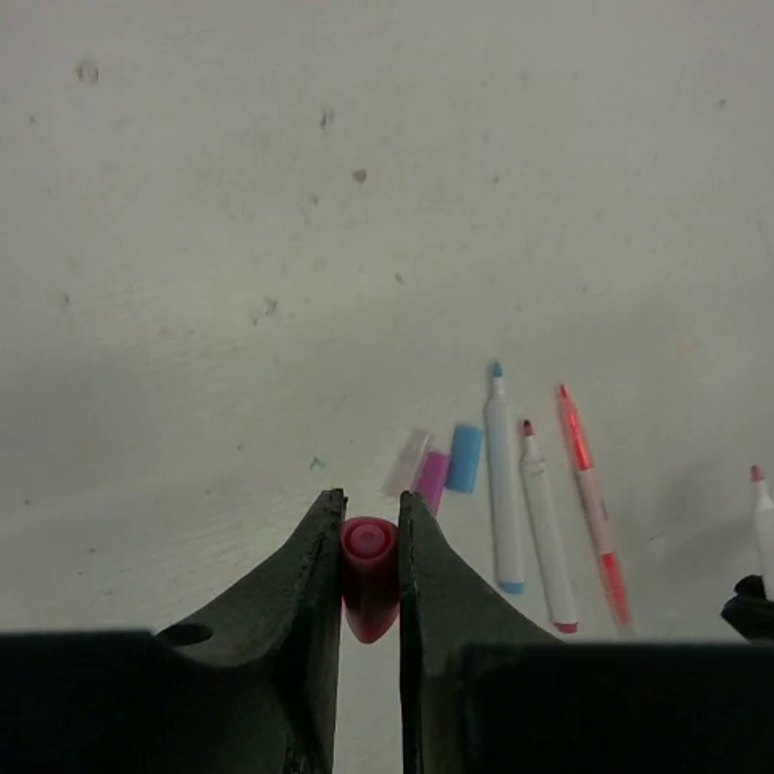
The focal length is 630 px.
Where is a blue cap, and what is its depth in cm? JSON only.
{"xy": [466, 444], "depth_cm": 29.3}
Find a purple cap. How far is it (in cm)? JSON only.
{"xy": [434, 466], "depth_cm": 28.6}
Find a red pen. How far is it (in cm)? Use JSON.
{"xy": [589, 484], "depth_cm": 32.8}
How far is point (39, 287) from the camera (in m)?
0.219
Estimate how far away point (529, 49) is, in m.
0.313
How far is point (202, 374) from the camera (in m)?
0.245
